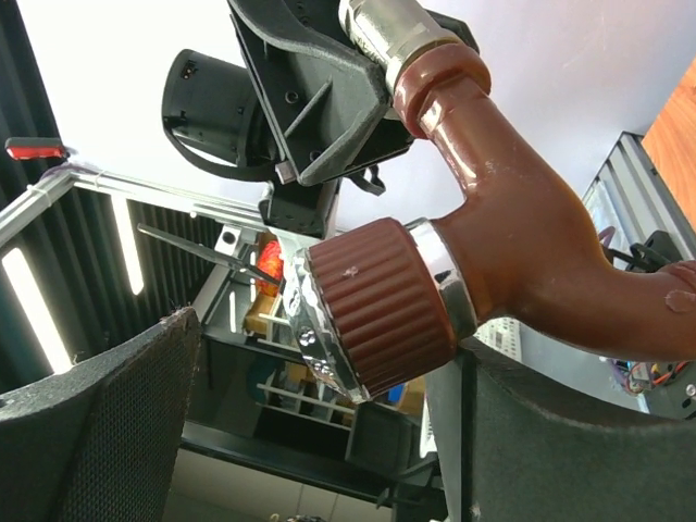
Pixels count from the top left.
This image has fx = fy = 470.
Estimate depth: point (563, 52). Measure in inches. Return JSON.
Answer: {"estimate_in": 24.0}
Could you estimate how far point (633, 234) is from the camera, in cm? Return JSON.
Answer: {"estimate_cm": 58.1}
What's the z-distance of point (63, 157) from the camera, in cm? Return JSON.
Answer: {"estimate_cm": 88.3}
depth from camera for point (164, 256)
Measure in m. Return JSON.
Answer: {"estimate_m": 3.821}
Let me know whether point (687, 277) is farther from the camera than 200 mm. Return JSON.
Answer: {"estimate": false}
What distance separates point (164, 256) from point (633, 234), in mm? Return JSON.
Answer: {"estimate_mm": 3743}
